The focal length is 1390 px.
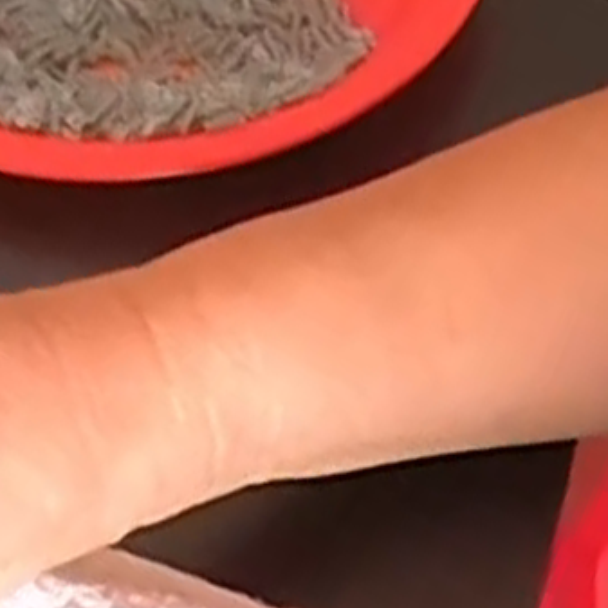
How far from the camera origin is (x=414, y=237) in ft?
0.89

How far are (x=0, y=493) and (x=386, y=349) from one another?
7.8 cm

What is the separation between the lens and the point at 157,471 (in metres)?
0.24

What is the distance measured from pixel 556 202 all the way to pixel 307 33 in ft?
0.54

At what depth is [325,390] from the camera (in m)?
0.26

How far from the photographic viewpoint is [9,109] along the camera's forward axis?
391 millimetres

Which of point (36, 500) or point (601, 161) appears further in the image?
point (601, 161)

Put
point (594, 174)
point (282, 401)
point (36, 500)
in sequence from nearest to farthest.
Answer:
1. point (36, 500)
2. point (282, 401)
3. point (594, 174)

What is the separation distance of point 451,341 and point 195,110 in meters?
0.15

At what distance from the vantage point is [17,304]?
24.2cm

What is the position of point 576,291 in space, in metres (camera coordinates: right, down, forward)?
(0.056, -0.003, 0.287)

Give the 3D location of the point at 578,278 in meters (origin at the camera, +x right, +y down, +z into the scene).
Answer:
(0.057, -0.005, 0.286)

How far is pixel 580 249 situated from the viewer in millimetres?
288

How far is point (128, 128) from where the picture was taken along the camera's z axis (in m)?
0.39

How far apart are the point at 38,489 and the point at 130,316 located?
1.39 inches

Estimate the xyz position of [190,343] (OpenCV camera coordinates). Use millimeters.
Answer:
(-20, 7, 243)

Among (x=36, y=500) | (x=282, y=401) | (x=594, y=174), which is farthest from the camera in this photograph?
(x=594, y=174)

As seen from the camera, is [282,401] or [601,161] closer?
[282,401]

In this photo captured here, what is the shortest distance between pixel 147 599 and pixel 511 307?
102 millimetres

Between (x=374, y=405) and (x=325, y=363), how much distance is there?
17mm

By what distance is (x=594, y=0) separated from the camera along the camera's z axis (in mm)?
456

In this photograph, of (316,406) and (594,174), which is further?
(594,174)

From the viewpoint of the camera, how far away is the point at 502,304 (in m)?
0.27
